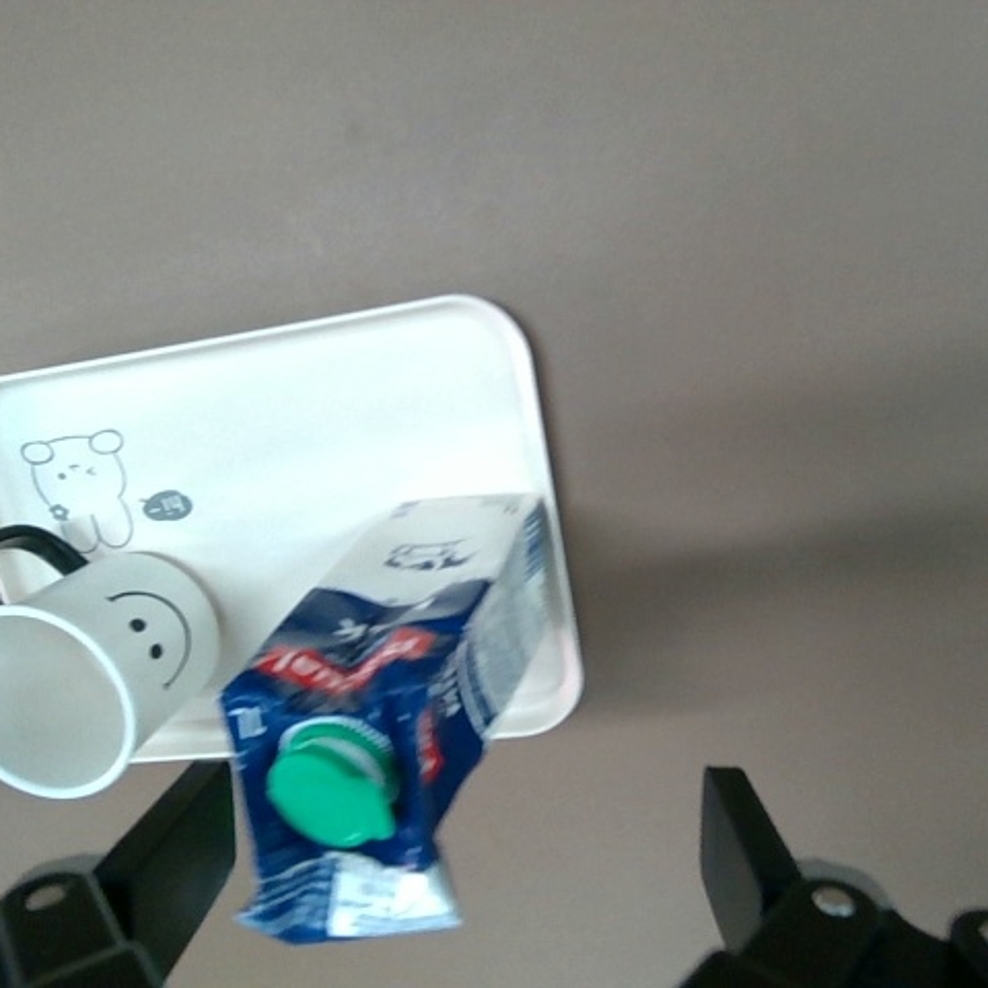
When the cup is dragged toward the photo's centre, which side of it trails, right or left? -> left
If the cup were exchanged with the milk, would the cup have to travel rightward in the camera's view? -> yes
With focus locked on the milk, does the cup sit in front of the focus or behind the focus? -> behind the focus
